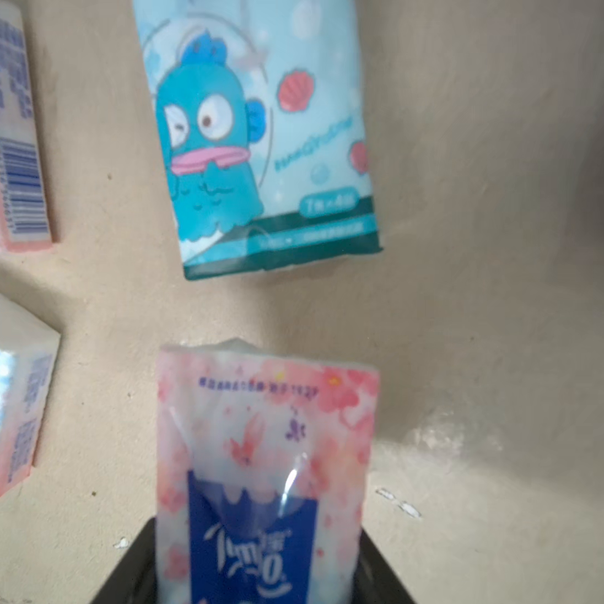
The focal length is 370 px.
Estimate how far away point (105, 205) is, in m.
0.138
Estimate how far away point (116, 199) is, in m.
0.136
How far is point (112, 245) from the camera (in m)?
0.141
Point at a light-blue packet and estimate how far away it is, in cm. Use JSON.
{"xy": [252, 70], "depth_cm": 8.8}
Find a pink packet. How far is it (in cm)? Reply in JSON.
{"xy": [267, 423], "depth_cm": 6.9}
